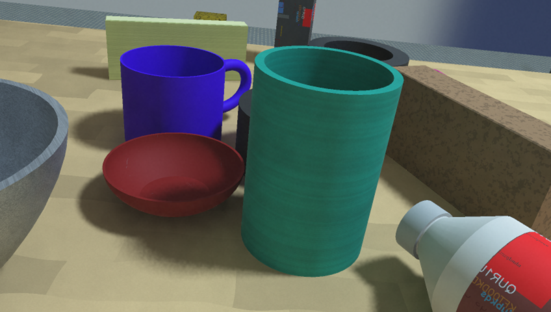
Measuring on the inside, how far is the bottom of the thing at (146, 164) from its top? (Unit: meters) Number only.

0.024

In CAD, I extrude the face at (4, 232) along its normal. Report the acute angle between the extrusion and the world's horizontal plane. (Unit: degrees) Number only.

22

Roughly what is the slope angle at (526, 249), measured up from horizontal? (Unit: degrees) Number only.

13

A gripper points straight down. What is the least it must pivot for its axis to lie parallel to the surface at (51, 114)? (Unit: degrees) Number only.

9

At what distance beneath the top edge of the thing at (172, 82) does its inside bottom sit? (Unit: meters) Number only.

0.063

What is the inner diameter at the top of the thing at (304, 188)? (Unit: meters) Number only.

0.066

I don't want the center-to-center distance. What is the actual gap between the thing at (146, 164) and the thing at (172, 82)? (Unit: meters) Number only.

0.008

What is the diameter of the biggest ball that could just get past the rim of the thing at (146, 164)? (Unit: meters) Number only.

0.085

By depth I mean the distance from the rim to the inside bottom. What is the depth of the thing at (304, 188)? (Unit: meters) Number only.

0.105

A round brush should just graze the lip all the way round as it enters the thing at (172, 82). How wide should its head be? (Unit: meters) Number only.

0.076

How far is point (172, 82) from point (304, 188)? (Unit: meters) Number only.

0.144

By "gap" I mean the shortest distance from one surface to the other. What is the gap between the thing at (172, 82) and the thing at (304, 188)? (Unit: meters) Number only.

0.077

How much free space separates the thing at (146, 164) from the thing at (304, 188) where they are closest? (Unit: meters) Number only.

0.006

